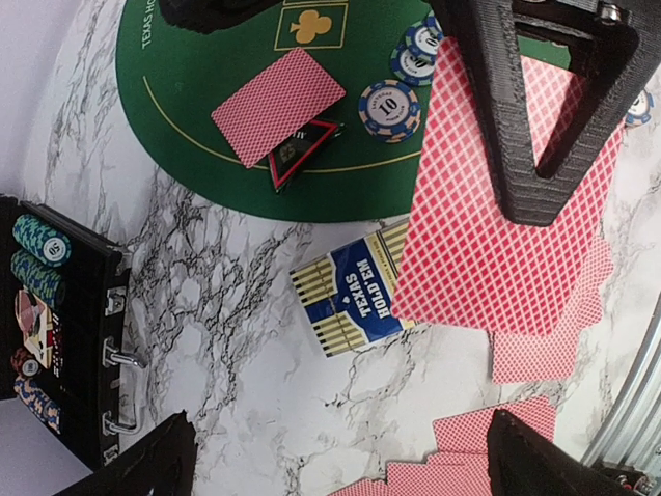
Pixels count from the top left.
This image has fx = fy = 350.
**Question:** Compute the depth of the point at (124, 18) in camera coordinates. No need to be exact. Tell me briefly.
**Answer:** Roughly 29 centimetres.

**Question:** Seen from the camera, which is farther off, the point at (373, 211) or the point at (45, 121)? Tell me briefly.
**Answer:** It's the point at (45, 121).

**Question:** Can you tell how far the point at (523, 60) is from the camera? No need to be exact. Tell me briefly.
**Answer:** That's 7 centimetres.

**Question:** Quick one: depth of the point at (367, 459)? No need to be exact. Tell me briefly.
**Answer:** That's 25 centimetres.

**Question:** How far is the point at (367, 459) from the point at (373, 211)? No need to be exact. Tell me briefly.
**Answer:** Approximately 20 centimetres.

**Question:** Distance of the point at (479, 34) from camera < 5 centimetres? Write 1 for yes and 0 for no.
**Answer:** 0

